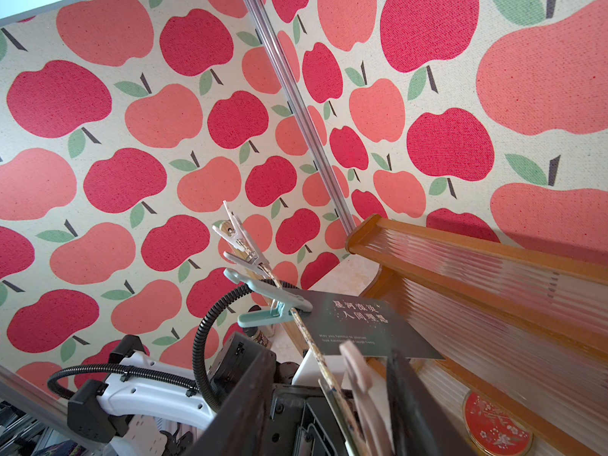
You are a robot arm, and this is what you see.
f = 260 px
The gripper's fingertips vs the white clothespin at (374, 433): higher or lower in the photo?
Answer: higher
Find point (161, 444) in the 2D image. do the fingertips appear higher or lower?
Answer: higher
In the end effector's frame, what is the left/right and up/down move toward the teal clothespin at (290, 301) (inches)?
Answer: 1.1 in left, 2.1 in down
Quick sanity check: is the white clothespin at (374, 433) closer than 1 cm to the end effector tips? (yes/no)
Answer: no
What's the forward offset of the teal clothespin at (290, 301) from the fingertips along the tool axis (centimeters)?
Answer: 8.9 cm
